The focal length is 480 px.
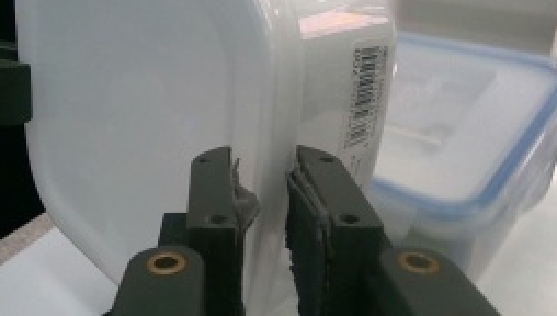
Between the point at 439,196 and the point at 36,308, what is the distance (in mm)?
466

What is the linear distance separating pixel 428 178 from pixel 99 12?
0.427ft

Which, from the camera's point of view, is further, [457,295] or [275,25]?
[275,25]

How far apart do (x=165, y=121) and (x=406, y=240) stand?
0.101m

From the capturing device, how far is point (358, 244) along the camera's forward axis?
0.077 metres

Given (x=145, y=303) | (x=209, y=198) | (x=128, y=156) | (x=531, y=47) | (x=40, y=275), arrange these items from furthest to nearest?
1. (x=531, y=47)
2. (x=40, y=275)
3. (x=128, y=156)
4. (x=209, y=198)
5. (x=145, y=303)

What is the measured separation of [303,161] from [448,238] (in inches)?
3.80

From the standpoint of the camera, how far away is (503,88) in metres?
0.227

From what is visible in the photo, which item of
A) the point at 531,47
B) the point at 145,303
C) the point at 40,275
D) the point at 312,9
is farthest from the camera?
the point at 531,47

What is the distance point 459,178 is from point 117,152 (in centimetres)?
12.5

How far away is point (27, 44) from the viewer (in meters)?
0.175

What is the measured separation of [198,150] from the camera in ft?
0.432

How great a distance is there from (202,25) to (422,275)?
7.2 cm

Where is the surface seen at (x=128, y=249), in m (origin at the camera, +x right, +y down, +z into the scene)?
(-0.059, 0.035, 0.180)

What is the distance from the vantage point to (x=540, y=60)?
240 millimetres

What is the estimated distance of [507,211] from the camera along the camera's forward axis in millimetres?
187

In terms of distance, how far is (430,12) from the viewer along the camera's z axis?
67.72 inches

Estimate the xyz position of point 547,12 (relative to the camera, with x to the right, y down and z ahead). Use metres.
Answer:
(0.792, -0.435, 1.521)

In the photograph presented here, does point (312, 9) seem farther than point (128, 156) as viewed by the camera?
No

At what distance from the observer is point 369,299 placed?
7.7cm

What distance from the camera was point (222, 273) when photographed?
0.246ft

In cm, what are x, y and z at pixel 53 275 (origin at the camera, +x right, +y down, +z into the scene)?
(-25.8, 13.5, 51.9)

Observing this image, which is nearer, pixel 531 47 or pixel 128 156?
pixel 128 156
